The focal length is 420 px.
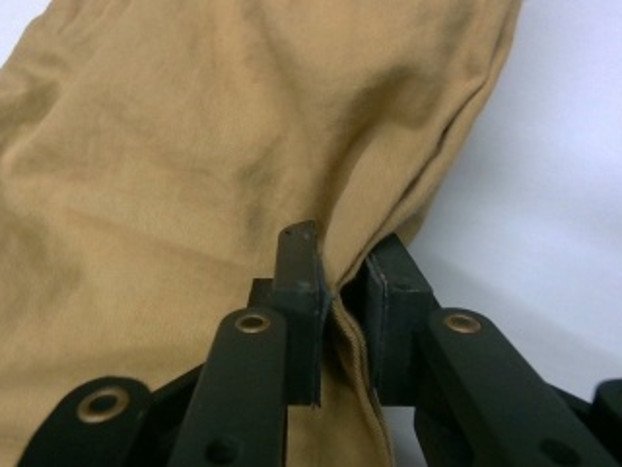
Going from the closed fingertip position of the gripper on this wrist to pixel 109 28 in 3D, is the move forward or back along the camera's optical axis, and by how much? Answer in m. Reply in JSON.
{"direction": "forward", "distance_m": 0.041}

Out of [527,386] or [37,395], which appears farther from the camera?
[37,395]

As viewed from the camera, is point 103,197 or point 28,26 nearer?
point 103,197

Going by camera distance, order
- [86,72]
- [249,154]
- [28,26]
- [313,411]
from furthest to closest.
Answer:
[28,26] > [86,72] > [249,154] > [313,411]

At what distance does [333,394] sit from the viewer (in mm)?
88

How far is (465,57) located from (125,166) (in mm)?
95

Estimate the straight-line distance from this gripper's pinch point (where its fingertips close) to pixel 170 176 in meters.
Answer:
0.050

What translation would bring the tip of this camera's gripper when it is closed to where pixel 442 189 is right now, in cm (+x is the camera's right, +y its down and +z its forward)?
(3.2, -1.9, 0.9)

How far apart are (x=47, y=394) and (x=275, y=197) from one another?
7.2cm

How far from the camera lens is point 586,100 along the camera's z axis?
128 mm

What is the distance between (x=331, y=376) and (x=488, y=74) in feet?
0.246

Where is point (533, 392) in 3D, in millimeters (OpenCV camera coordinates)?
(28, 20, 54)

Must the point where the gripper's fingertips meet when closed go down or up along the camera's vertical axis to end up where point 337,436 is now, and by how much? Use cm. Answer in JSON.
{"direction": "down", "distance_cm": 3.5}

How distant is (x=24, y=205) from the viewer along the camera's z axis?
124 mm

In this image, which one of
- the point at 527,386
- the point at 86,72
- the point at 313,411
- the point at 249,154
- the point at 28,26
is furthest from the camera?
the point at 28,26

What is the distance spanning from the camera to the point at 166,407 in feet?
0.202

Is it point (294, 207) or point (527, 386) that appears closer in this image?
point (527, 386)

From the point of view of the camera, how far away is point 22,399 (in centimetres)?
9.8

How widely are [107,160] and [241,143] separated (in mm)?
43

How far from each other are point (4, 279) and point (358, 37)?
113mm

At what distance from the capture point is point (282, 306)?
0.244 feet

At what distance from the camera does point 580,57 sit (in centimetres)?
13.3

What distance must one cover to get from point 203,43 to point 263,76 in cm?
2.9

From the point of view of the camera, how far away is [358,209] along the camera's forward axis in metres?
0.093

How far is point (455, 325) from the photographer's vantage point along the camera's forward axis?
7.0cm

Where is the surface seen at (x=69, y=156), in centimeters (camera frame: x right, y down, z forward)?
(-7.3, -2.3, 12.5)

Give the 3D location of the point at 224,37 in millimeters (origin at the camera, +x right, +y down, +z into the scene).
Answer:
(-27, -60, 129)
